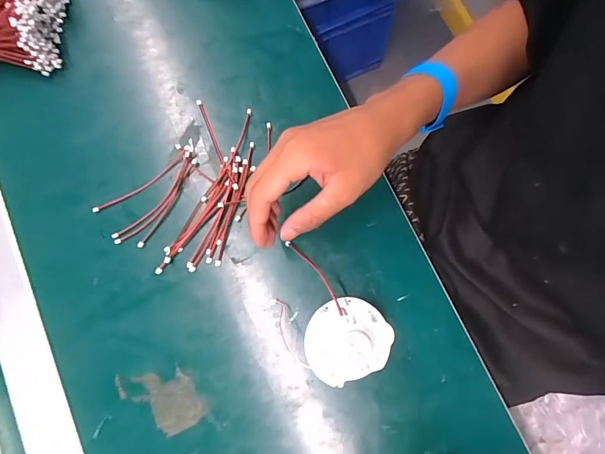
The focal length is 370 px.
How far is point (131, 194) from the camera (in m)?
0.364
